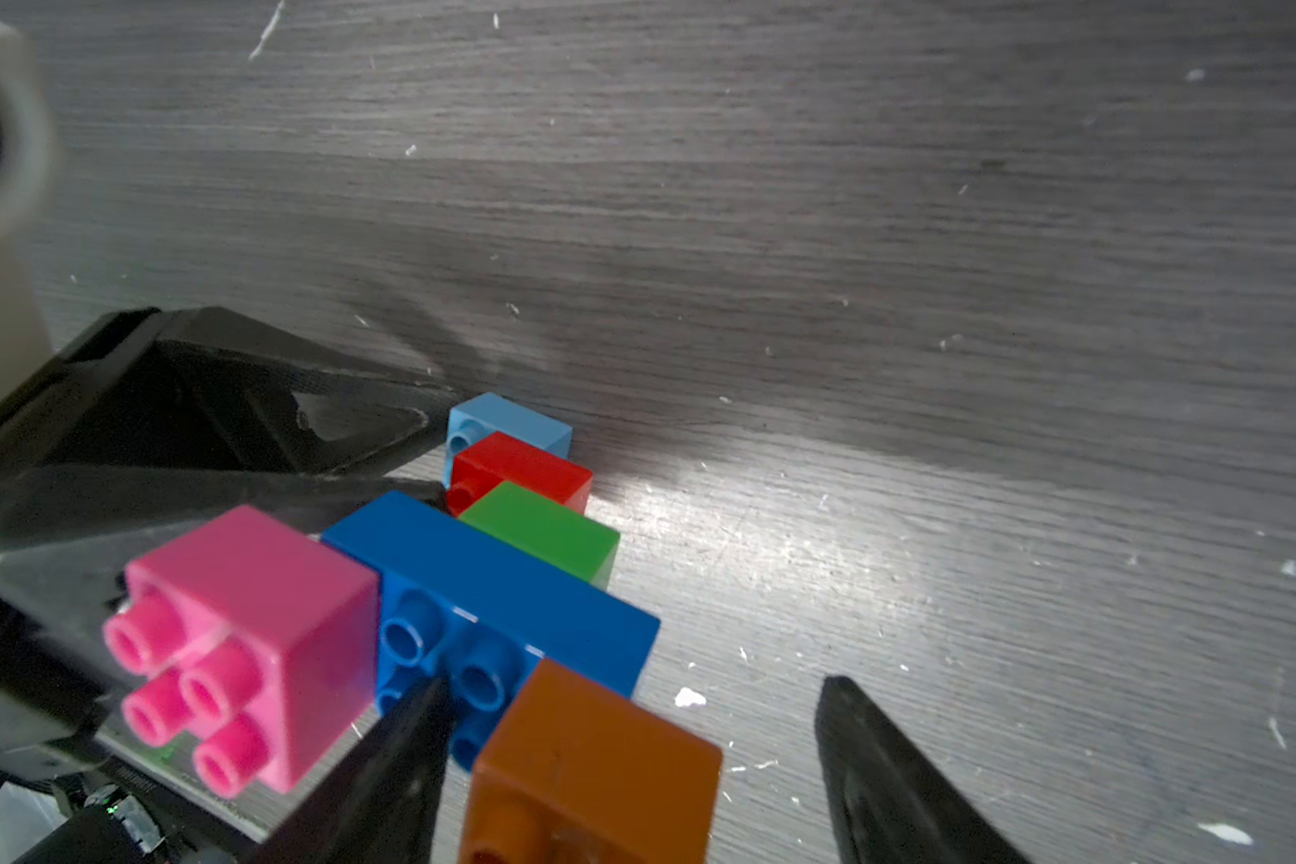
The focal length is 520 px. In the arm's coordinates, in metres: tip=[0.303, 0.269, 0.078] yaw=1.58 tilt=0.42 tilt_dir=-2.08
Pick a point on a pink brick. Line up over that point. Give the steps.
Pink brick: pixel (249, 627)
Spot straight below the gripper: (732, 535)
Gap right in the picture ~ -0.054 m
Gap up in the picture ~ 0.022 m (measured parallel to the ground, though from here the point appears below the landing spot)
Picture right, in the arm's axes = (cos(yaw), sin(yaw)) = (cos(1.58), sin(1.58)) = (-0.009, 1.000)
Picture up, in the arm's axes = (-sin(yaw), cos(yaw)) = (-1.000, -0.009)
Move = gap right * picture right + gap up * picture up = -0.054 * (-0.009, 1.000) + 0.022 * (-1.000, -0.009) = (-0.022, -0.054) m
New position = tip + move = (0.303, 0.269) + (-0.022, -0.054) = (0.281, 0.215) m
Distance to move = sqrt((-0.022)**2 + (-0.054)**2) = 0.058 m
Lined up before moving (within 0.02 m)? 0.058 >= 0.02, so no
